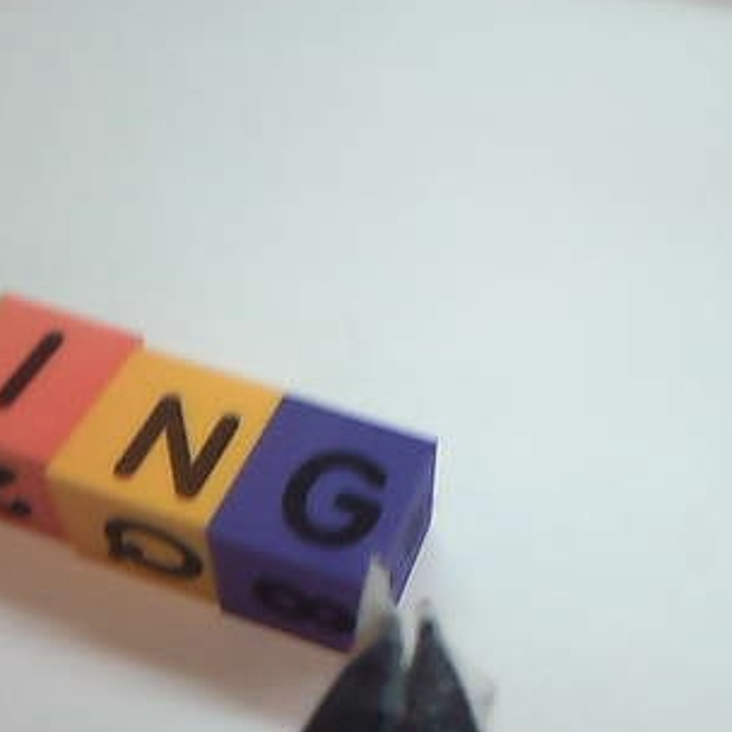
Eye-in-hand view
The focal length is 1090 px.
1. Is the yellow block near (x=143, y=475) too wide relative to a 3 centimeters gripper opening?
yes
2. Does the yellow block near (x=143, y=475) need moving right or left to be centred horizontally in the frame?
right
